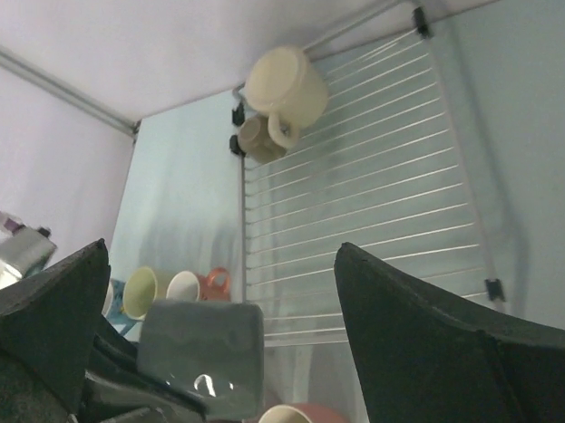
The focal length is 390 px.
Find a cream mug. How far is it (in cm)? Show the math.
Pixel: (287, 91)
Edge pixels: (261, 57), (308, 125)
Size in the image = sqrt((308 - 261)**2 + (125 - 57)**2) = 83 px
Physical size ~ 12.0 cm
Depth = focal length * physical size / size in the image = 390 * 12.0 / 83 = 56.4 cm
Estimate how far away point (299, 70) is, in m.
0.522
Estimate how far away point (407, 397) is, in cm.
9.1
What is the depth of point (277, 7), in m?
0.591
